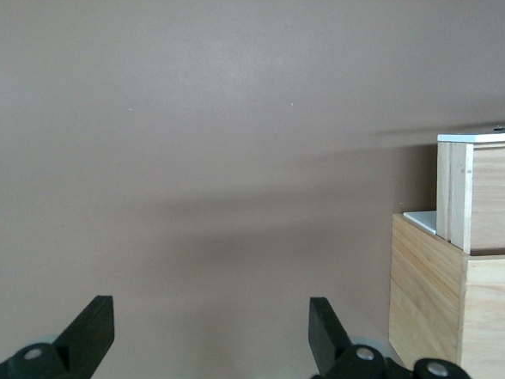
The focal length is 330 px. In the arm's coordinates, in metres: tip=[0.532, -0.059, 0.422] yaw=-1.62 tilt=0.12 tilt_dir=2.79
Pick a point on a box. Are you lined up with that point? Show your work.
Box: at (447, 295)
Spot straight below the gripper: (236, 165)
Gap right in the image ≈ 0.280 m
Gap up in the image ≈ -0.147 m
Image right, in the arm's axes = (cos(yaw), sin(yaw)) = (cos(-1.62), sin(-1.62)) = (-0.049, -0.999)
Image up, in the arm's axes = (-sin(yaw), cos(yaw)) = (0.999, -0.049)
Move = gap right × image right + gap up × image up = 0.280 × (-0.049, -0.999) + (-0.147) × (0.999, -0.049) = (-0.161, -0.273) m
Goal = tip + move = (0.532, -0.059) + (-0.161, -0.273) = (0.371, -0.332) m
Length of the move = √((-0.161)² + (-0.273)²) = 0.317 m
Lined up (within 0.02 m)? 0.317 ≥ 0.02, so no
